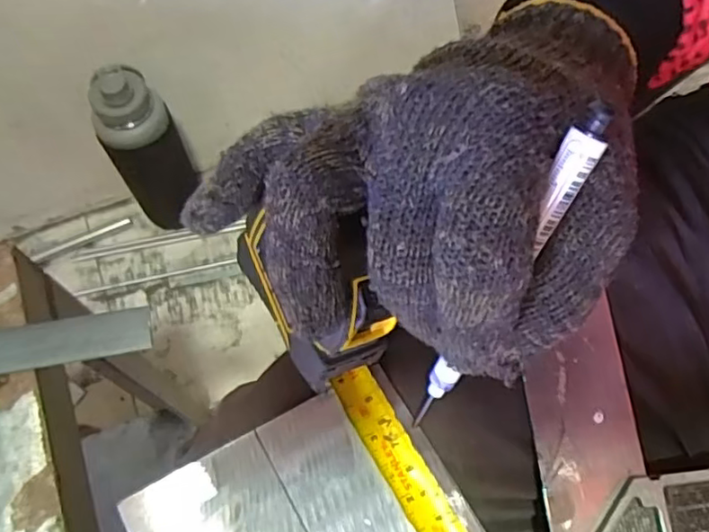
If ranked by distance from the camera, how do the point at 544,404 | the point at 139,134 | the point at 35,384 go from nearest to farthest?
the point at 544,404
the point at 35,384
the point at 139,134

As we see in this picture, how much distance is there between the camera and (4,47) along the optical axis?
69.4 centimetres

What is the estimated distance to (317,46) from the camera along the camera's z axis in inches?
35.20

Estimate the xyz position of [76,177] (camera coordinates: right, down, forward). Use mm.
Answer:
(-408, -130, 912)

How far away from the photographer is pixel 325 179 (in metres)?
0.190

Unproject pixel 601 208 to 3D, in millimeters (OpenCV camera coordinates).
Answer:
(79, -18, 200)

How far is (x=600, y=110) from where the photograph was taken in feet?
0.580

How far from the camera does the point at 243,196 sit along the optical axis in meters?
0.226

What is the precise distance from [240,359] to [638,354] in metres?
0.691

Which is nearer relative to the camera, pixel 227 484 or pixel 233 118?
pixel 227 484

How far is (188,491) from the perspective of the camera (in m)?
0.229

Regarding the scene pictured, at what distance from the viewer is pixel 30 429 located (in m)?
0.315

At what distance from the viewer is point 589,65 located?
0.218m

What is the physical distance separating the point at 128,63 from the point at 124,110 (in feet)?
0.295

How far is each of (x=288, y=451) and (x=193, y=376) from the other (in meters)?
0.674

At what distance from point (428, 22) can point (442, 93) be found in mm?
830

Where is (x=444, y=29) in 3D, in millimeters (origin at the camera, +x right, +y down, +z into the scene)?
(139, -367, 972)

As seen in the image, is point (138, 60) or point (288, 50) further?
point (288, 50)

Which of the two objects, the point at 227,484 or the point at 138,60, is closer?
the point at 227,484

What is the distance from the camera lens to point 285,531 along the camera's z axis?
0.741 ft

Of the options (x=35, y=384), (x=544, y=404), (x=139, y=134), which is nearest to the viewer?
(x=544, y=404)

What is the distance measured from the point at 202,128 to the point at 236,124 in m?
0.058
